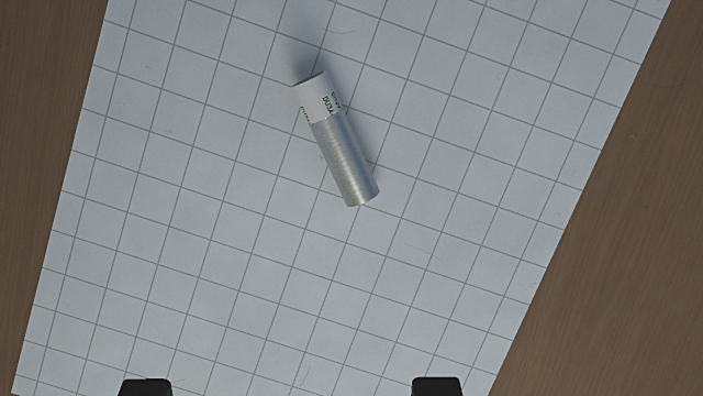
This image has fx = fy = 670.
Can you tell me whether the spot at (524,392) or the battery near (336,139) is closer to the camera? battery near (336,139)
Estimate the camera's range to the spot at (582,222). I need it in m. 0.348
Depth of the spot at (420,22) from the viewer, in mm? 321
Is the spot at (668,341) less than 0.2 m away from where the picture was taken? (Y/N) N
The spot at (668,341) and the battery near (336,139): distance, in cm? 21.4
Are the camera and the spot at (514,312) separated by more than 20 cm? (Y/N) Y
